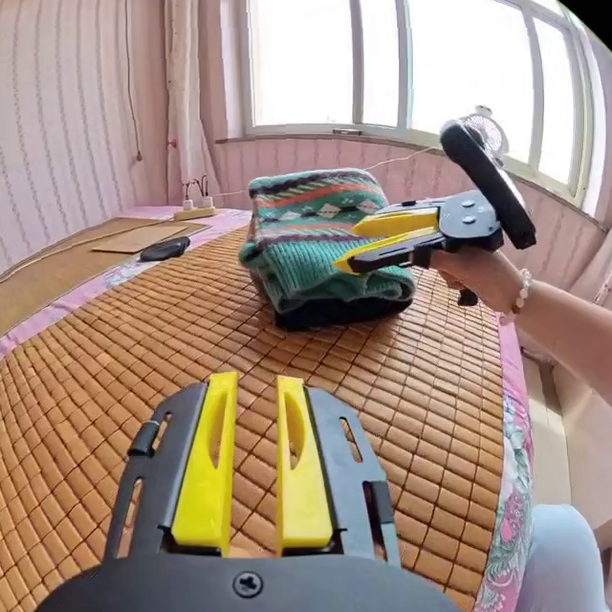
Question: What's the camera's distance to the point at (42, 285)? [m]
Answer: 0.673m.

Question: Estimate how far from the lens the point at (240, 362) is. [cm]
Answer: 39.0cm.

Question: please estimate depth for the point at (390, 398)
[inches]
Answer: 14.0in.

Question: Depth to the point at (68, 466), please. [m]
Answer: 0.201m.

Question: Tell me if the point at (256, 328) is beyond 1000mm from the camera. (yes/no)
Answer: No.

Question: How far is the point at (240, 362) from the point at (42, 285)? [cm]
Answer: 89.6cm.

